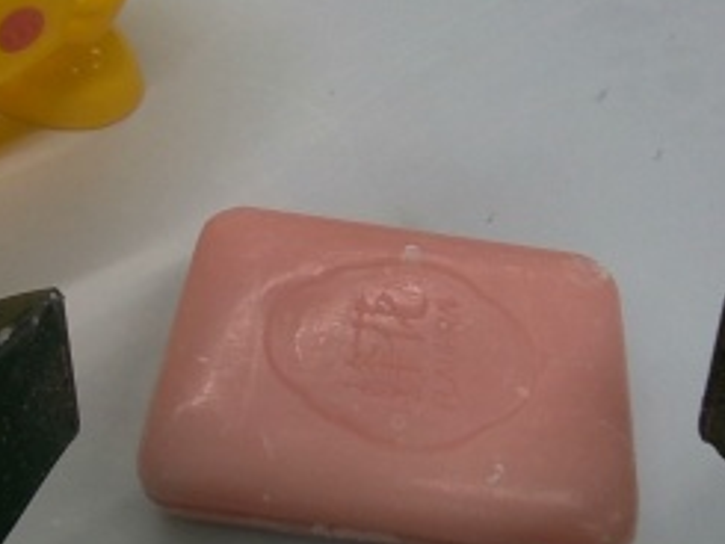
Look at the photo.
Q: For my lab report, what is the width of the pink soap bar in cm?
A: roughly 5.0 centimetres
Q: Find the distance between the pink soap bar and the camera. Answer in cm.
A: roughly 9.6 centimetres
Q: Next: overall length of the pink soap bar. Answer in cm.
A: roughly 7.2 centimetres
